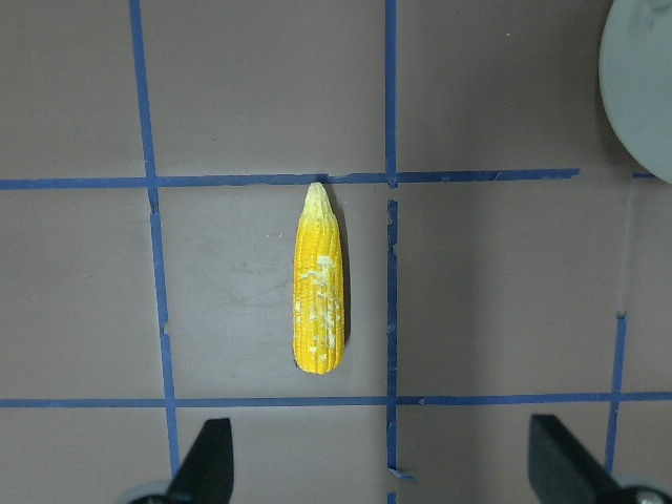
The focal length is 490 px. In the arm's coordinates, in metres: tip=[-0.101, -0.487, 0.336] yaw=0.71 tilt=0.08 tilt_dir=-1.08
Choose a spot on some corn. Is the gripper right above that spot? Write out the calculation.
Corn: at (318, 259)
Going straight down, the gripper lands at: (356, 249)
Error right in the picture ≈ -0.036 m
Error up in the picture ≈ -0.002 m
Picture right, in the arm's axes = (cos(yaw), sin(yaw)) = (cos(0.71), sin(0.71)) = (0.758, 0.652)
Picture up, in the arm's axes = (-sin(yaw), cos(yaw)) = (-0.652, 0.758)
Move = error right · picture right + error up · picture up = -0.036 · (0.758, 0.652) + (-0.002) · (-0.652, 0.758) = (-0.026, -0.025) m
Goal = tip + move = (-0.101, -0.487) + (-0.026, -0.025) = (-0.127, -0.512) m
Length of the move = √((-0.026)² + (-0.025)²) = 0.036 m
Lined up (within 0.02 m)? 0.036 ≥ 0.02, so no
